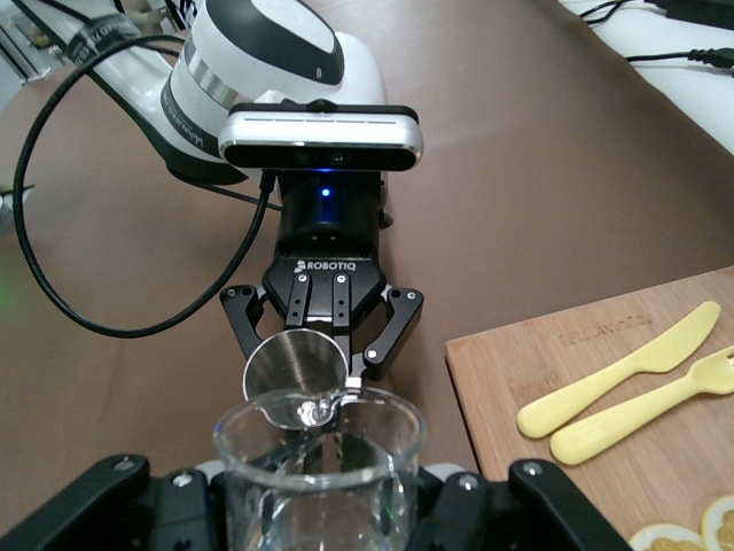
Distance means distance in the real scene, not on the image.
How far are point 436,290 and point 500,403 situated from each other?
129 millimetres

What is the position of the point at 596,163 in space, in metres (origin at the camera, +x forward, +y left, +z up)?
(0.472, -0.243, 0.122)

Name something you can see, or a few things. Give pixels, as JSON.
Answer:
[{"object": "glass beaker", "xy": [320, 454]}]

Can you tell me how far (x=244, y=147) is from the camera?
23.3cm

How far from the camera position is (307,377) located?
0.243 metres

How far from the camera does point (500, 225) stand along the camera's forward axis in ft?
1.465

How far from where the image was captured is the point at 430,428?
332mm

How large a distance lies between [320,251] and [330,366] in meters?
0.073

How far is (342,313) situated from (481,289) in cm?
19.3

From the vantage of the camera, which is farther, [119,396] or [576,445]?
[119,396]

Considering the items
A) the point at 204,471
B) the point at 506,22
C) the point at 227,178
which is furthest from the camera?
the point at 506,22

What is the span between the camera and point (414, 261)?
442 millimetres

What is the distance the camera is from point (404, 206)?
0.498m

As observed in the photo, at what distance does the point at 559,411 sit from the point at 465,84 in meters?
0.500

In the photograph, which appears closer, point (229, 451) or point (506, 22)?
point (229, 451)

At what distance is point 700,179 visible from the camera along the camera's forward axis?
42.5 centimetres

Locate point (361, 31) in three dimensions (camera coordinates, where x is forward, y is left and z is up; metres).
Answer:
(0.840, 0.015, 0.468)

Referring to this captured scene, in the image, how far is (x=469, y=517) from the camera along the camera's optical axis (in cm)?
9.6
